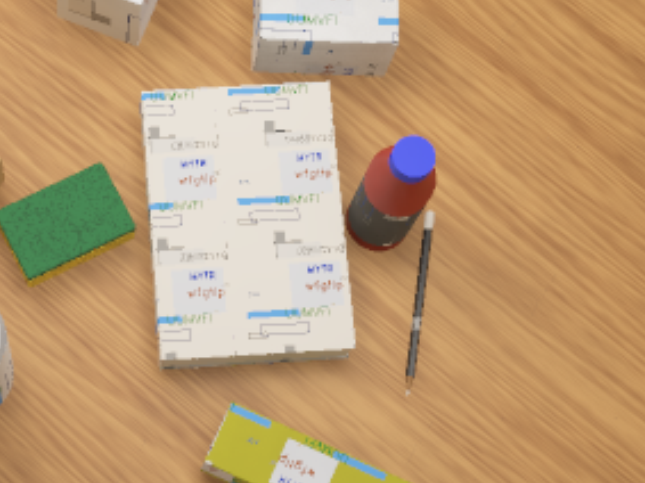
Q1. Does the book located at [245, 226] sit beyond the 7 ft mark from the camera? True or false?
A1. false

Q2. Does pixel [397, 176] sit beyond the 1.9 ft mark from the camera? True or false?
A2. true

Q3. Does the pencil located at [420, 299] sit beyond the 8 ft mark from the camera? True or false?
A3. false

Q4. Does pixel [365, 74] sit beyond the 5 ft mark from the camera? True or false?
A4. false

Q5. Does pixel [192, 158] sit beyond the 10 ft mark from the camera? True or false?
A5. false

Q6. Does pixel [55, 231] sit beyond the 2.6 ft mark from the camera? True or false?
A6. true

